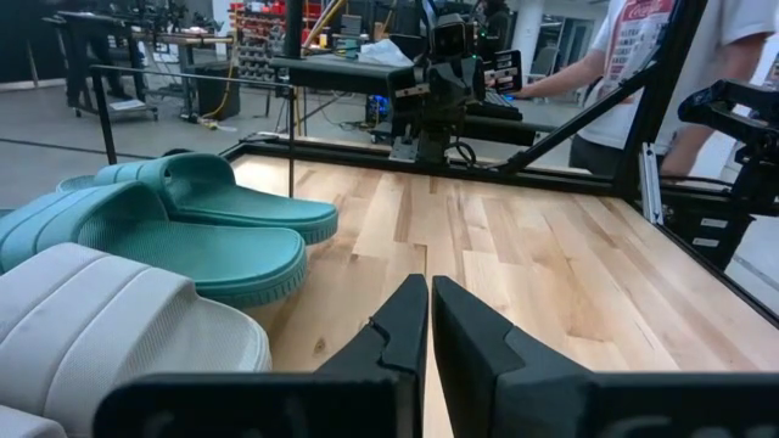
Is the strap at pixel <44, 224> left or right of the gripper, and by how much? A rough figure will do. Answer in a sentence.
It's 24 centimetres to the left.
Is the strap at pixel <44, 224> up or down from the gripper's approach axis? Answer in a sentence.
In the tool frame, pointing straight at the strap at pixel <44, 224> requires the gripper to move down.
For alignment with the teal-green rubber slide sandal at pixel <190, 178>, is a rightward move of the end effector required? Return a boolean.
False
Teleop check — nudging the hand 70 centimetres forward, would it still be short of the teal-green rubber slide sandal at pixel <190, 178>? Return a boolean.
False
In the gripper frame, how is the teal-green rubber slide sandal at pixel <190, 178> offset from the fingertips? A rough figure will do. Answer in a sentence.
It's 22 centimetres to the left, 4 centimetres down and 29 centimetres forward in the gripper's frame.
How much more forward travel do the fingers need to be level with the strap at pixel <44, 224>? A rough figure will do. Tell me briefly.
Looks like 15 centimetres.
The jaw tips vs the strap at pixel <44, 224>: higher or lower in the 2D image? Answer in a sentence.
In the 2D image, the jaw tips appear lower than the strap at pixel <44, 224>.
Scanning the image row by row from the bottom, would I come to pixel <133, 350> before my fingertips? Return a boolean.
True.
